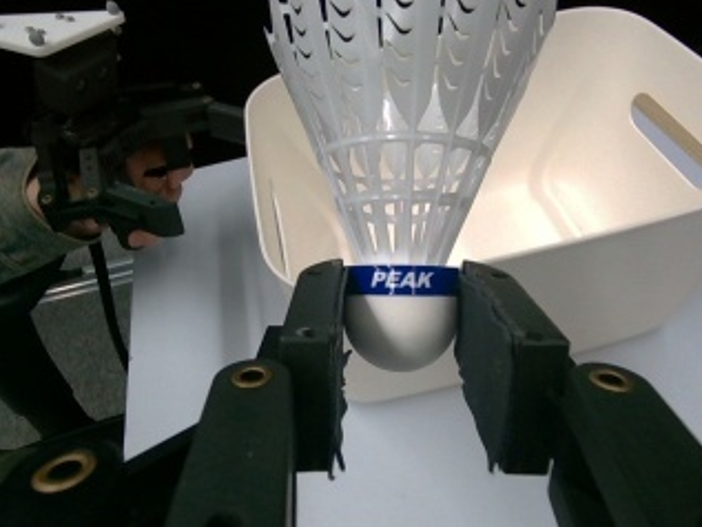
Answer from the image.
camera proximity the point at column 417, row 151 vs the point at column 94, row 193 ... the point at column 417, row 151
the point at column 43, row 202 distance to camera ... 0.254 m
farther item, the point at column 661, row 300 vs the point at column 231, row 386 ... the point at column 661, row 300
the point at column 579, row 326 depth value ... 0.277 m
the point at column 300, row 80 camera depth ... 0.092 m
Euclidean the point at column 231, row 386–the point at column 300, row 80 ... 0.059 m
